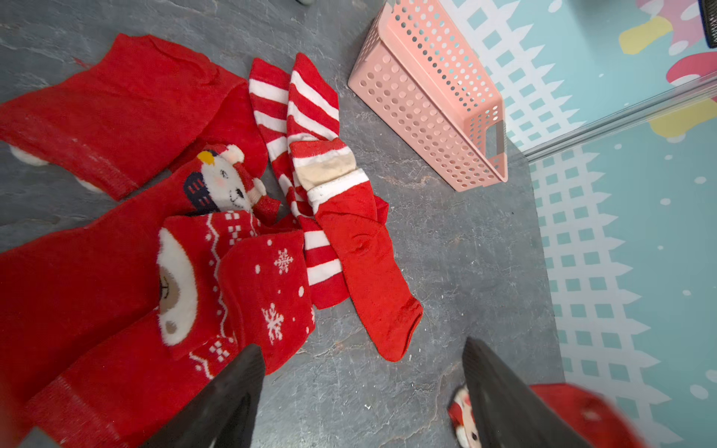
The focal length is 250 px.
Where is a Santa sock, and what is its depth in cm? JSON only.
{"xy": [110, 123], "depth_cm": 16.3}
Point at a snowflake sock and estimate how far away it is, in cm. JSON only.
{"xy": [262, 268], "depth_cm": 17.0}
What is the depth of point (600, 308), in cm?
60.6
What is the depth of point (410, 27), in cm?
43.5
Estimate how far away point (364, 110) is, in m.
0.355
